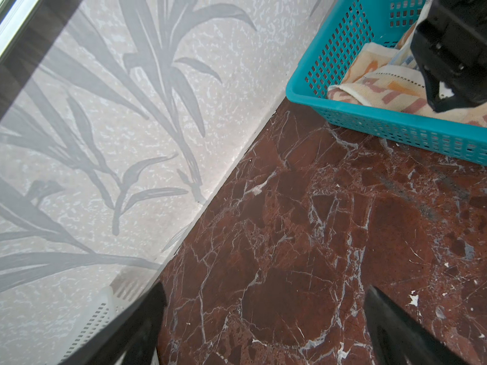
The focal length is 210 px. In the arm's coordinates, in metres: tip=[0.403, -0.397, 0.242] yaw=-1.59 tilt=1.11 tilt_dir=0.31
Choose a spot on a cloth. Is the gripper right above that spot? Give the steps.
Cloth: pixel (383, 81)
Going straight down, the gripper lands at: (361, 309)
Offset right in the picture ~ 0.105 m
Offset up in the picture ~ 0.253 m
Picture right, in the arm's axes = (cos(yaw), sin(yaw)) = (cos(-1.59), sin(-1.59)) = (-0.019, -1.000)
Picture up, in the arm's axes = (-sin(yaw), cos(yaw)) = (1.000, -0.019)
Move = offset right * picture right + offset up * picture up = 0.105 * (-0.019, -1.000) + 0.253 * (1.000, -0.019) = (0.251, -0.110) m
Target = tip + move = (0.403, -0.397) + (0.251, -0.110) = (0.654, -0.507) m
Length of the move = sqrt(0.251**2 + (-0.110)**2) = 0.274 m
Lined up (within 0.02 m)? 0.274 >= 0.02, so no
